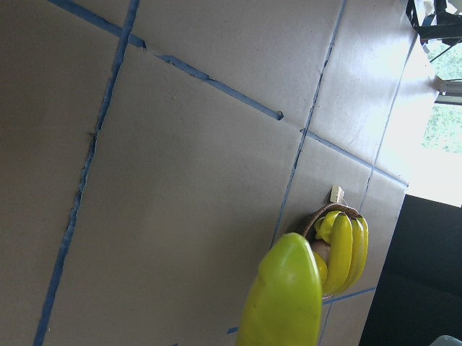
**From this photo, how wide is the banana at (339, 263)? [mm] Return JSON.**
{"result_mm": 40}

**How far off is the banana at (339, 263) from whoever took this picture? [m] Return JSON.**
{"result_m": 0.661}

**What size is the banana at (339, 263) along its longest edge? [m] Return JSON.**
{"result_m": 0.160}

